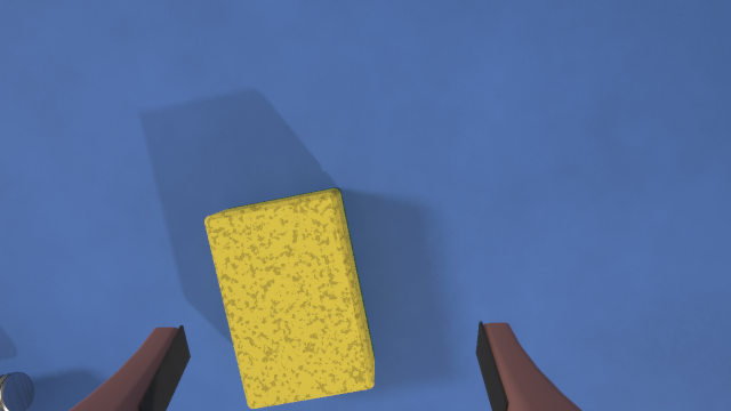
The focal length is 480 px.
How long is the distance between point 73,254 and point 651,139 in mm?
277

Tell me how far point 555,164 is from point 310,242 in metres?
0.118

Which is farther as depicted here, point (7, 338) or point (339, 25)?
point (7, 338)

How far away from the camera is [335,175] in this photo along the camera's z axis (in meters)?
0.225

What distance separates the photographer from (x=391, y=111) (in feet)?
0.724

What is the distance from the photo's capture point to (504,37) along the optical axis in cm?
21.5

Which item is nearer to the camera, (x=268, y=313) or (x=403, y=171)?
(x=268, y=313)

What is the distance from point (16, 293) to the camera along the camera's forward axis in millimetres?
237

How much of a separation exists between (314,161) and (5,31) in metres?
0.155

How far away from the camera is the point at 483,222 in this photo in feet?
0.738

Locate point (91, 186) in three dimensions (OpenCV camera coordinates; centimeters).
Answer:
(-13.0, -0.9, 22.9)

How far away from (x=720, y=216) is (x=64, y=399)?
1.078ft

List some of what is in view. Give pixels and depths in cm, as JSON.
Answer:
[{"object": "sponge", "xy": [292, 298], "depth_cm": 20.1}]

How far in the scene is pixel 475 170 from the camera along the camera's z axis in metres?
0.222

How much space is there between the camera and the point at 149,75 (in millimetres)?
222

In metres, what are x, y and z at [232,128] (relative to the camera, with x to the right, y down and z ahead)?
(-0.062, -0.036, 0.224)

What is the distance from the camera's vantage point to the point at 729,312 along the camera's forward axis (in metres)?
0.226
